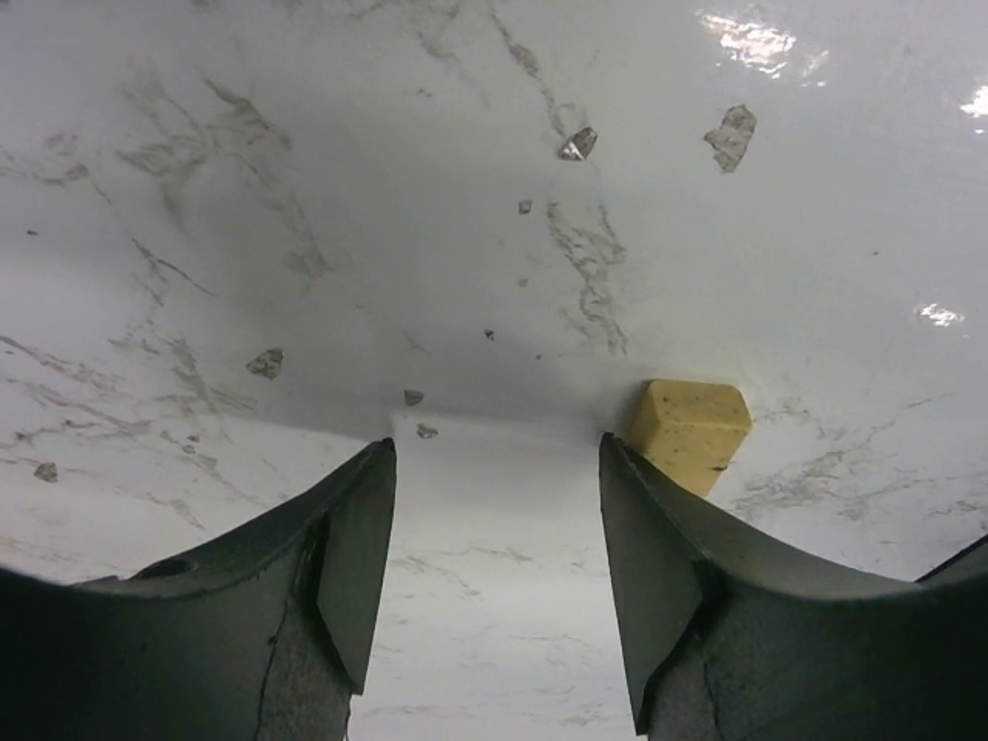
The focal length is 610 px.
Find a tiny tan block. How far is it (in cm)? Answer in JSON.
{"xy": [690, 425], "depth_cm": 13.1}
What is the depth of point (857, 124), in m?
0.096
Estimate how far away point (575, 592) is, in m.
0.217
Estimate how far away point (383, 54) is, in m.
0.090
